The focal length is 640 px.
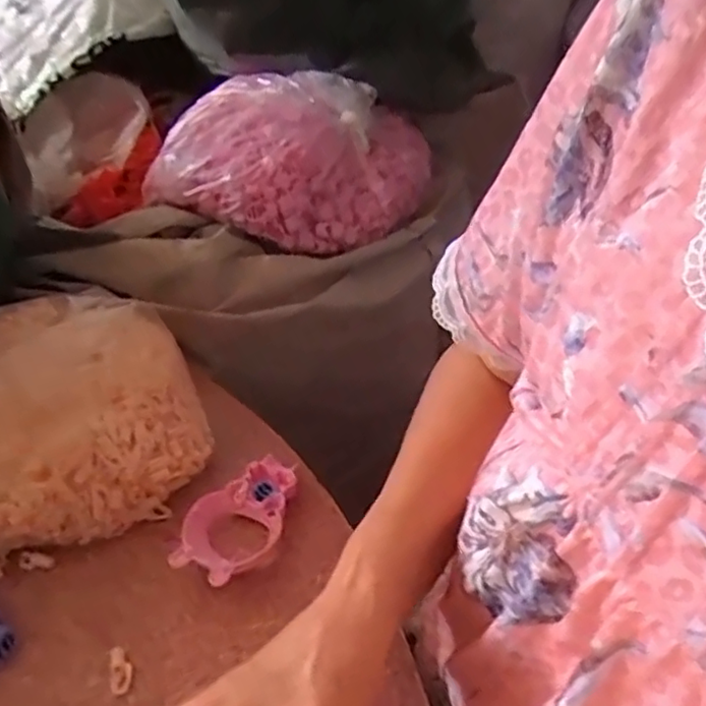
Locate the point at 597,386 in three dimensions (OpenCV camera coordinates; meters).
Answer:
(0.086, 0.012, 0.225)

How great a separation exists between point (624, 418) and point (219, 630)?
276 mm

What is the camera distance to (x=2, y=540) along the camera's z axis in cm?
39.5

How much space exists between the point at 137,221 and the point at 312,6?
41.8 centimetres

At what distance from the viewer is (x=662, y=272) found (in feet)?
0.658

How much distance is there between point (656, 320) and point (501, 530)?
12.2 centimetres

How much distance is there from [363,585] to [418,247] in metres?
0.458

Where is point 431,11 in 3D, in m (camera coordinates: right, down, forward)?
(0.112, -0.485, 0.908)

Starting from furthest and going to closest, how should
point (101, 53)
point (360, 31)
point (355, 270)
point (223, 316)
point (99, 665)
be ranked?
point (101, 53)
point (360, 31)
point (355, 270)
point (223, 316)
point (99, 665)

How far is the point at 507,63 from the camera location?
102.4 centimetres

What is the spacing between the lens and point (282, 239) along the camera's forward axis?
614 mm

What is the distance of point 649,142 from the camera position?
21.3cm

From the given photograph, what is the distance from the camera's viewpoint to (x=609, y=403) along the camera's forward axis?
8.66 inches

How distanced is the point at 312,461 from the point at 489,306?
45.4 cm

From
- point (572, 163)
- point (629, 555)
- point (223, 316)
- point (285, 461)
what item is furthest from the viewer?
point (223, 316)

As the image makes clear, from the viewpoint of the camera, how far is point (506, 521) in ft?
0.911

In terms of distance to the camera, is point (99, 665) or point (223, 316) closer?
point (99, 665)

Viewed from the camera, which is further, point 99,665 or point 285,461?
point 285,461

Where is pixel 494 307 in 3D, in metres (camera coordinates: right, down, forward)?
(0.076, -0.024, 0.343)

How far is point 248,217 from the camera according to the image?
0.598m

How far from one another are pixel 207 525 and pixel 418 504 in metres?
0.163

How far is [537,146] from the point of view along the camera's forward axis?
289mm

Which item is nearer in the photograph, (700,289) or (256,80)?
(700,289)
